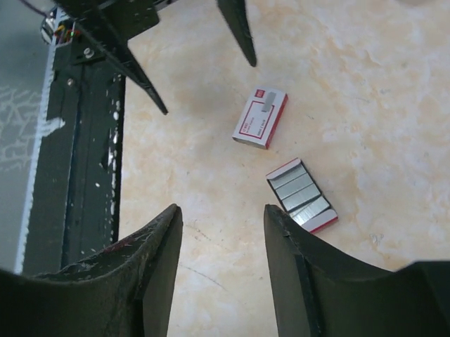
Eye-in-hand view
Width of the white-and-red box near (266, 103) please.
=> 0.042 m
